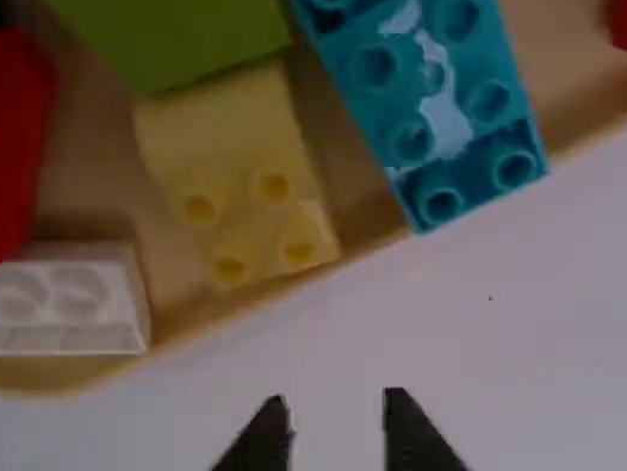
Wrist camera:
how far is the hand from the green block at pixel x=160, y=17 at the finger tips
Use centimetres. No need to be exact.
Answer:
8 cm.
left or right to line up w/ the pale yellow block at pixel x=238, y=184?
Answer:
Left.
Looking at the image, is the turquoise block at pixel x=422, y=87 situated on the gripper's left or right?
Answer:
Right.
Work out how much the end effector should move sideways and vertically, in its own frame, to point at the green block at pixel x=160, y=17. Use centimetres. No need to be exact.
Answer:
Left 3 cm; up 7 cm.
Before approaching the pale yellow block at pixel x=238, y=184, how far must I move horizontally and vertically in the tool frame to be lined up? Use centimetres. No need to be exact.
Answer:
Left 2 cm; up 4 cm.
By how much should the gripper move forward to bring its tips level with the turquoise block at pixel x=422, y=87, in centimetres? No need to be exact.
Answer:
2 cm.
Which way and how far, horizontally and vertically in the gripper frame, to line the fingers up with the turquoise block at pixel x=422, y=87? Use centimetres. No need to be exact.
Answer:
Right 2 cm; up 6 cm.
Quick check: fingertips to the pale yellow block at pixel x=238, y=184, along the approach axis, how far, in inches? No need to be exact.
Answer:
1 in.
